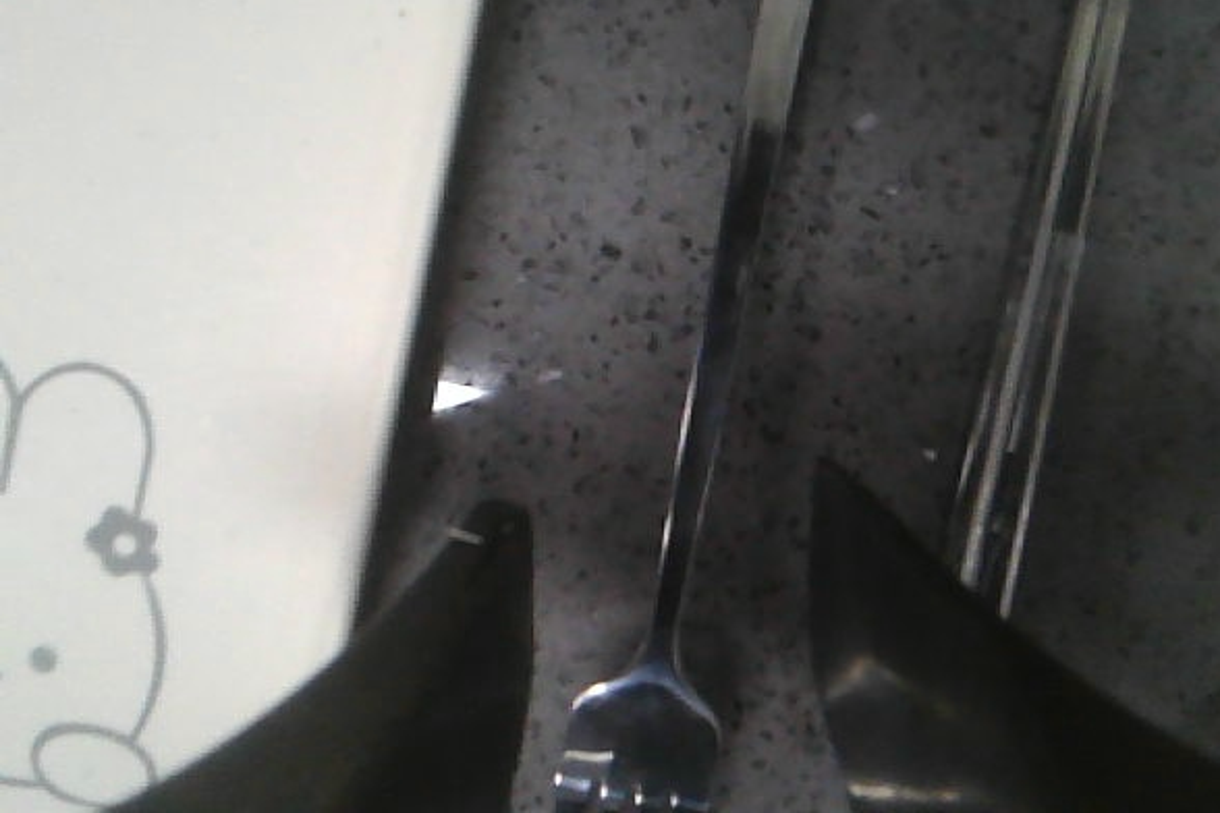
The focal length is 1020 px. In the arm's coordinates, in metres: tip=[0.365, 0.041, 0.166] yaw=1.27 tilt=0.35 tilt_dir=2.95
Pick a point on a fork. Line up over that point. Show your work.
Fork: pixel (644, 735)
Going straight down, the gripper lands at: (693, 481)
Error right in the image ≈ -0.009 m
Error up in the image ≈ -0.042 m
Image right, in the arm's axes = (cos(yaw), sin(yaw)) = (cos(1.27), sin(1.27)) = (0.296, 0.955)
Image up, in the arm's axes = (-sin(yaw), cos(yaw)) = (-0.955, 0.296)
Move = error right * image right + error up * image up = -0.009 * (0.296, 0.955) + (-0.042) * (-0.955, 0.296) = (0.037, -0.021) m
New position = tip + move = (0.365, 0.041) + (0.037, -0.021) = (0.402, 0.020) m
Distance to move = sqrt(0.037^2 + (-0.021)^2) = 0.043 m
Lined up already (within 0.02 m)? 0.043 >= 0.02, so no
